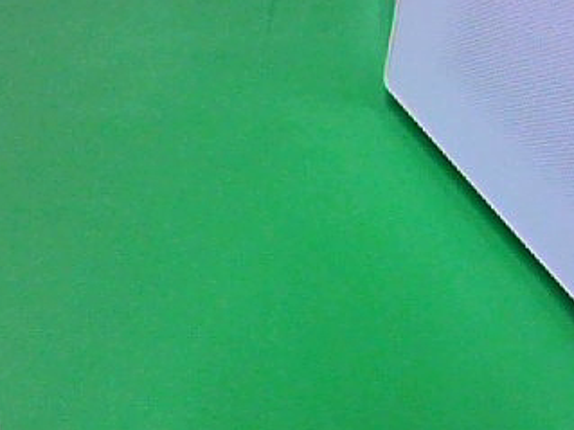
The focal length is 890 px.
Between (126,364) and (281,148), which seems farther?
(281,148)

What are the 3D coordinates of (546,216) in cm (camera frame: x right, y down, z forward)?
(13.1, 0.1, 44.1)

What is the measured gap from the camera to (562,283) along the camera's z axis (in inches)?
17.60

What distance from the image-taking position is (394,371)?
1.374 ft

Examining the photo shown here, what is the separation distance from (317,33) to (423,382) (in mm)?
267

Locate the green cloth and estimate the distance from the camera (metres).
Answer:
(168, 232), 0.473 metres

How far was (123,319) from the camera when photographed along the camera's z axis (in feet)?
1.429

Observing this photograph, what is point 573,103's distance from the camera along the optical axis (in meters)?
0.396

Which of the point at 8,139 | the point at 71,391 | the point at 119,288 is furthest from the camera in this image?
the point at 8,139

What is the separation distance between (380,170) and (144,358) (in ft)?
0.571

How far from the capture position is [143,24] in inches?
23.13

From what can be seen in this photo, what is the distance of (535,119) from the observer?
1.390ft

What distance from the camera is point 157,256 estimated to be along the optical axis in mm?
462

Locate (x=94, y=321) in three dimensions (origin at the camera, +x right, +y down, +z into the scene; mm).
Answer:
(-93, 51, 435)

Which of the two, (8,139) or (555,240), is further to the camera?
(8,139)

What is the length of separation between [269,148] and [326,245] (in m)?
0.079

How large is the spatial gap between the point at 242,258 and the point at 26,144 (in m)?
0.147

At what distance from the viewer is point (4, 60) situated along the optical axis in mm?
561
